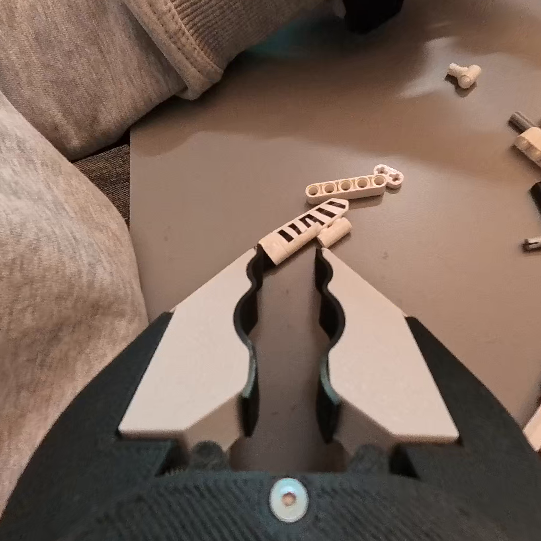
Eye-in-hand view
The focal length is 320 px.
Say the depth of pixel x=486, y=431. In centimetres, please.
6.0
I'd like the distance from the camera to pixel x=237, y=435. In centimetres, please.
7.4
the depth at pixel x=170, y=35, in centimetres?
17.0
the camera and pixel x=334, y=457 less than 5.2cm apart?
no
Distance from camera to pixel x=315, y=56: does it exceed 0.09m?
yes
